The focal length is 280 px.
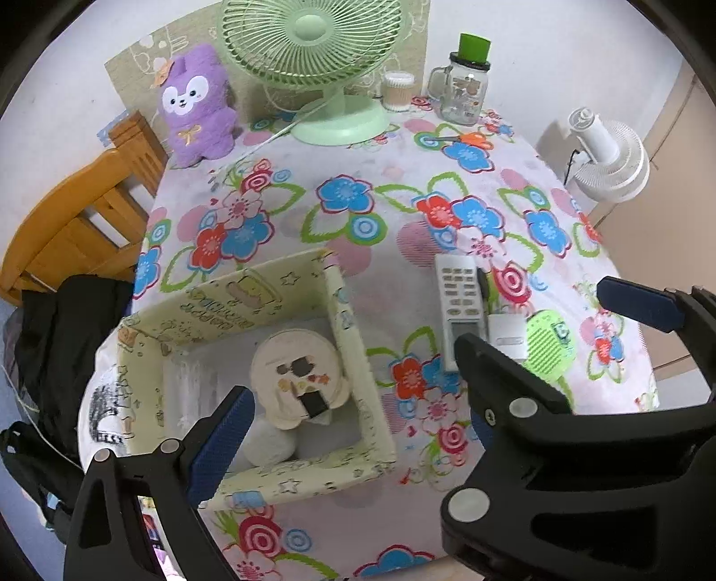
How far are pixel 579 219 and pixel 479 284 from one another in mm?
274

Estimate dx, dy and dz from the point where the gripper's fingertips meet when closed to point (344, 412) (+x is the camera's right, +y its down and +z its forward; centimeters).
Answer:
(-1.4, 5.4, 10.2)

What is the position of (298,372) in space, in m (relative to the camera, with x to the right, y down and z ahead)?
(-0.049, 0.047, 0.210)

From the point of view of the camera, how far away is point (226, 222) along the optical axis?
12.84 inches

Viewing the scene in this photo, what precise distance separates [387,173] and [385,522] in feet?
1.376

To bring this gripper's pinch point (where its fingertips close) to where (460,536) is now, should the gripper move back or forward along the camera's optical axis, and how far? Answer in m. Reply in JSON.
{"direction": "back", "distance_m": 0.095}

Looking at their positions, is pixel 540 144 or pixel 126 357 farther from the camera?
pixel 540 144

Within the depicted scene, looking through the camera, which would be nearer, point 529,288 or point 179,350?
point 179,350

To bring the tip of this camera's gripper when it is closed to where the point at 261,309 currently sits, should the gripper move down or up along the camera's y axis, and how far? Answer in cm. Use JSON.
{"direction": "up", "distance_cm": 3.7}

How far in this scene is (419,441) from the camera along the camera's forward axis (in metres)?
0.229

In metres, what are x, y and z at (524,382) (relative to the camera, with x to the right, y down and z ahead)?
(0.044, 0.019, 0.063)

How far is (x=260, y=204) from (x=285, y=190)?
0.132 ft

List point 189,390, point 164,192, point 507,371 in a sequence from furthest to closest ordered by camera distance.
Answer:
1. point 164,192
2. point 189,390
3. point 507,371

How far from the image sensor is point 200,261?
305 millimetres

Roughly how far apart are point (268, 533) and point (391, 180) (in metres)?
0.447

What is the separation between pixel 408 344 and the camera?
26.3 centimetres

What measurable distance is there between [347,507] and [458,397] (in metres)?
0.150

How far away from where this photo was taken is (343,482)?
0.134 metres

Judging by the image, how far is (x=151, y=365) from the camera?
19.5cm

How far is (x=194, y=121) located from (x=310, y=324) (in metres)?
0.393

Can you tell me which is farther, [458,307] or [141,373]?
[458,307]

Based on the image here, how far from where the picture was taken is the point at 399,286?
285 millimetres

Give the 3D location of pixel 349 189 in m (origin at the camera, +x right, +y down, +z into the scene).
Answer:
(-0.014, -0.163, 0.338)

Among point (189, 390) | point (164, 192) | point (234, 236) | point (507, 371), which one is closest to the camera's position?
point (507, 371)

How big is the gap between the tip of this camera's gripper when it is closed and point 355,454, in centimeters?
8.6

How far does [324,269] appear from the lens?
0.187m

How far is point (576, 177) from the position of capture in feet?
1.774
